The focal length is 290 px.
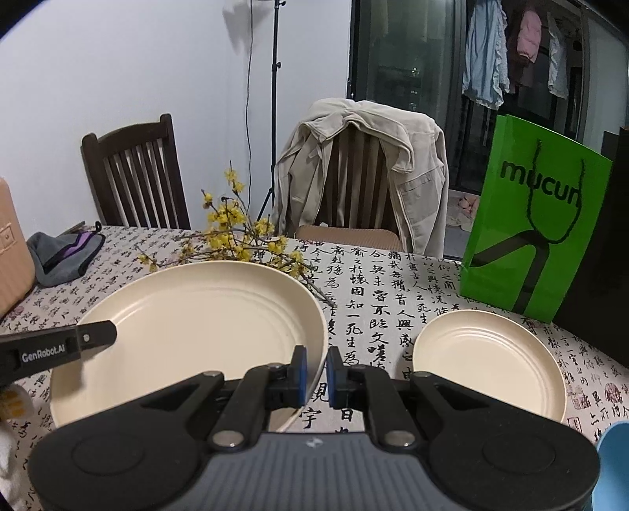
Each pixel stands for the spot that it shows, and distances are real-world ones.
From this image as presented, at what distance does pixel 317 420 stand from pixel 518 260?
347 mm

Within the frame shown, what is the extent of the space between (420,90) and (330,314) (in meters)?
1.78

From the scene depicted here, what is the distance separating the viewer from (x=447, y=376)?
295 millimetres

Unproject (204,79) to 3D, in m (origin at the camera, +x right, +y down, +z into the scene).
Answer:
(-0.525, -0.962, 1.054)

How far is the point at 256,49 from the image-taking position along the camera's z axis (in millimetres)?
1169

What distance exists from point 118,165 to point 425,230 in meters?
1.11

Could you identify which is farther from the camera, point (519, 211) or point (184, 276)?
point (519, 211)

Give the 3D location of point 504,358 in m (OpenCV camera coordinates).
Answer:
(0.243, 0.096, 0.311)

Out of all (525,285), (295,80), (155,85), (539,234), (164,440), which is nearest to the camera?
(164,440)

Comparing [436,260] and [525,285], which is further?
[436,260]

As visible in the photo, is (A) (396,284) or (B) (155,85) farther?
(B) (155,85)

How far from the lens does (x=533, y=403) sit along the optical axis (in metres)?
0.25

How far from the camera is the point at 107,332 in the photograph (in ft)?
0.57

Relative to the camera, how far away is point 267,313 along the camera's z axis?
20.3 centimetres

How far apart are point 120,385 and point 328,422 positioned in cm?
18.3

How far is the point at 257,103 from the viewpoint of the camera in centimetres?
136.3

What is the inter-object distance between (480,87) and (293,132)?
6.192ft

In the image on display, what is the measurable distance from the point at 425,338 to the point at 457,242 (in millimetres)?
2357

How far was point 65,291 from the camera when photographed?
0.38 metres

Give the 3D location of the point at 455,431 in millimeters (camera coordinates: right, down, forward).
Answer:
(31, 33, 54)

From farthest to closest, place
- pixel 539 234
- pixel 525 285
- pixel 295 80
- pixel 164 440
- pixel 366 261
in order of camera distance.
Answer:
pixel 295 80
pixel 366 261
pixel 525 285
pixel 539 234
pixel 164 440

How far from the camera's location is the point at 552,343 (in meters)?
0.33

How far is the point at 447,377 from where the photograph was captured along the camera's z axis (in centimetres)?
29.4
